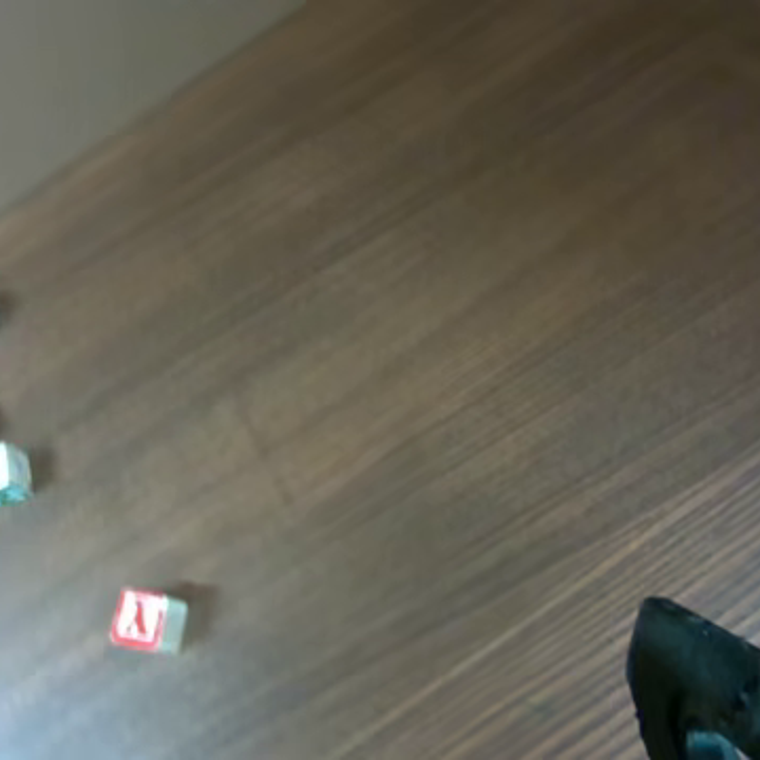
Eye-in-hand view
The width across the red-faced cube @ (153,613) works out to 3.9 cm.
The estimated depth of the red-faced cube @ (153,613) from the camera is 38.8 cm.
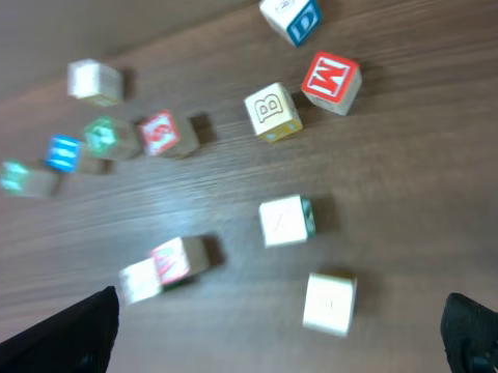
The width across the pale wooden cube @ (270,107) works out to 3.3 cm.
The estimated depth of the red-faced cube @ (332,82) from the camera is 23.1 cm.
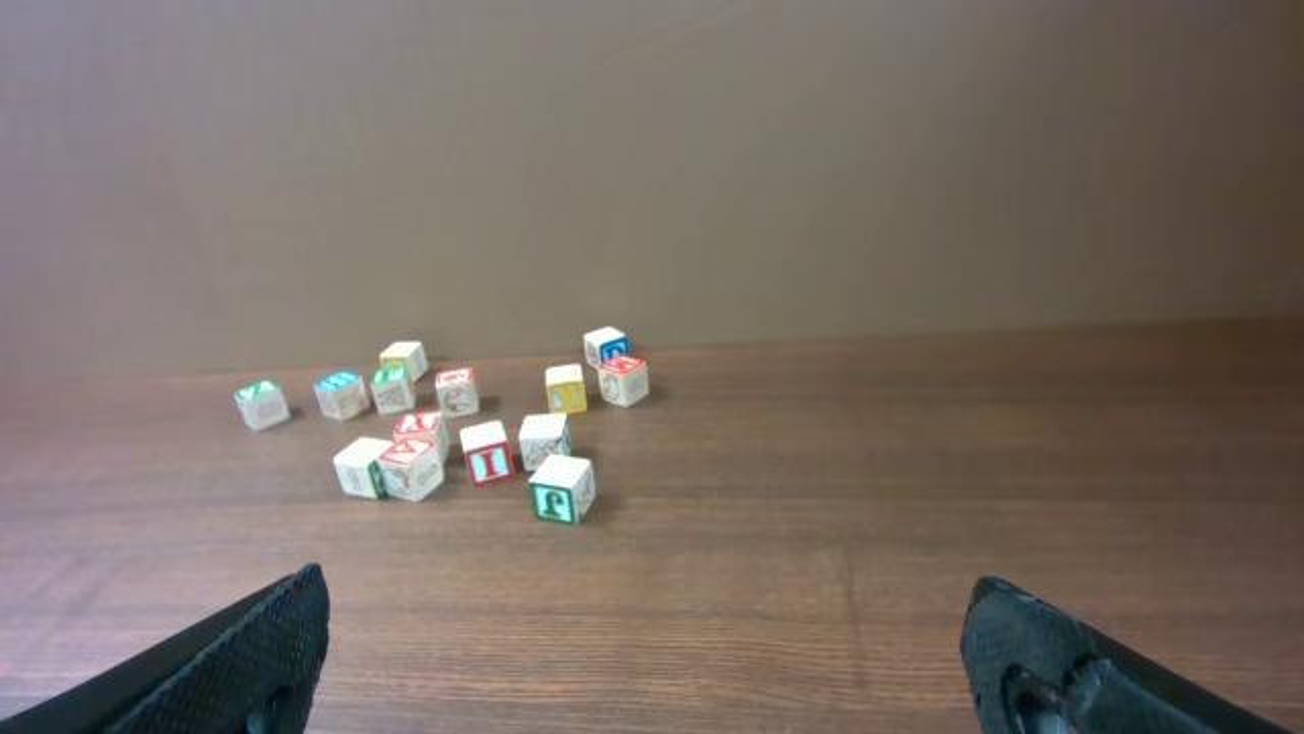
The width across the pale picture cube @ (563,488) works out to 4.2 cm.
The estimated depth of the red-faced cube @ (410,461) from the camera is 44.1 cm.
